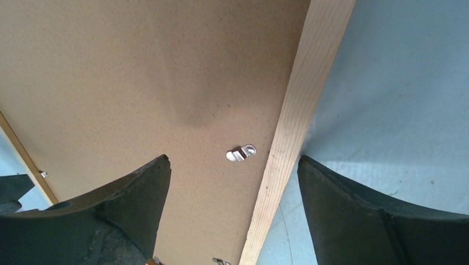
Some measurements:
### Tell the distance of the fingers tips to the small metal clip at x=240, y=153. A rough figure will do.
1 cm

